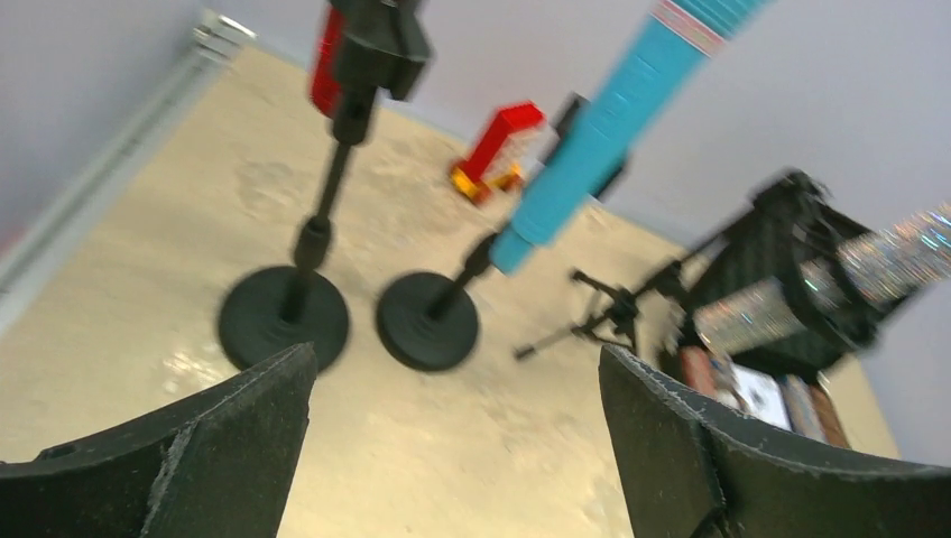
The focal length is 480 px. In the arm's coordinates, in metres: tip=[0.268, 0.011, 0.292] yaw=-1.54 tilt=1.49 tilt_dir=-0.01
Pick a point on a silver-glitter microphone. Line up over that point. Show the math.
Silver-glitter microphone: at (896, 260)
Where the gripper would land: (302, 514)
Error right in the image ≈ 0.278 m
Error up in the image ≈ 0.110 m
Image right, in the arm's axes = (cos(yaw), sin(yaw)) = (cos(-1.54), sin(-1.54)) = (0.031, -1.000)
Image up, in the arm's axes = (-sin(yaw), cos(yaw)) = (1.000, 0.031)
Move = error right × image right + error up × image up = 0.278 × (0.031, -1.000) + 0.110 × (1.000, 0.031) = (0.119, -0.275) m
Goal = tip + move = (0.268, 0.011) + (0.119, -0.275) = (0.387, -0.264) m
Length of the move = √(0.119² + (-0.275)²) = 0.300 m
Lined up already (within 0.02 m)? 0.300 ≥ 0.02, so no
